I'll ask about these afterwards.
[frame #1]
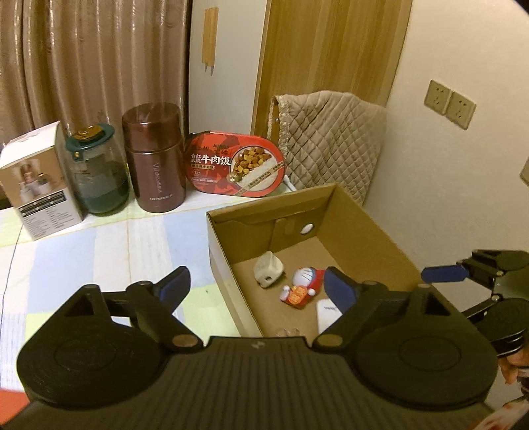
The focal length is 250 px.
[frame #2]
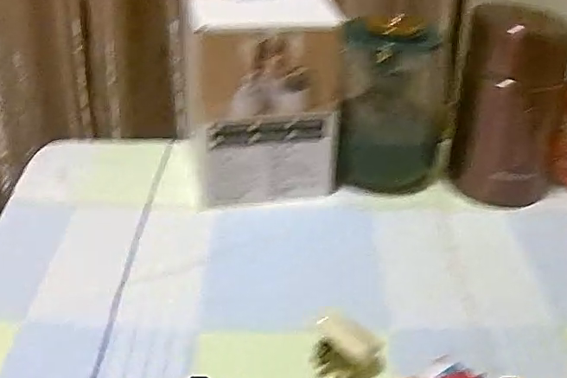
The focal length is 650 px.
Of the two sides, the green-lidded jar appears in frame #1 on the left.
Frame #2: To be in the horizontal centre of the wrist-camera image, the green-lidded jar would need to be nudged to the left.
